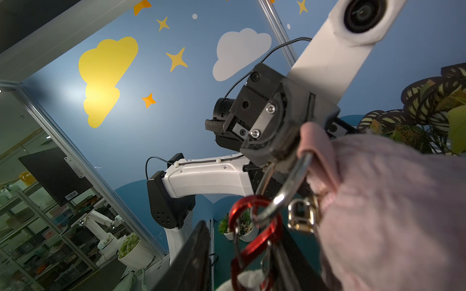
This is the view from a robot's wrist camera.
If you want to line up with the red carabiner at pixel (270, 234), is it a left or a right move? -> right
Say the depth of the red carabiner at pixel (270, 234). (in cm) Roughly is fine. -> 7
